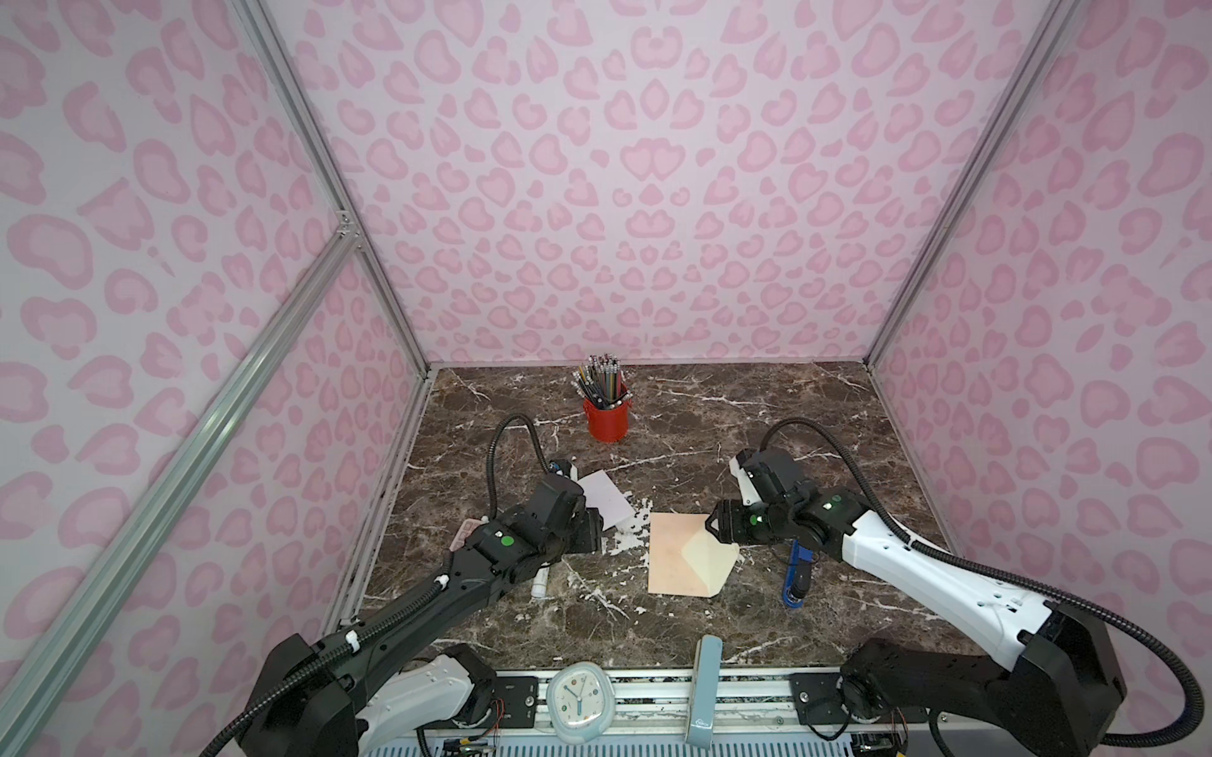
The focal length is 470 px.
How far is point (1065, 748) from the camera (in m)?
0.403
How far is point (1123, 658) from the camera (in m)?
0.655
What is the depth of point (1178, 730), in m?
0.386
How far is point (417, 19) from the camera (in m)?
0.729
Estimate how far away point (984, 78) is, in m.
0.786
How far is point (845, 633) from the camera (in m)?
0.814
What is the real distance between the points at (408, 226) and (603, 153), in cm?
43.0
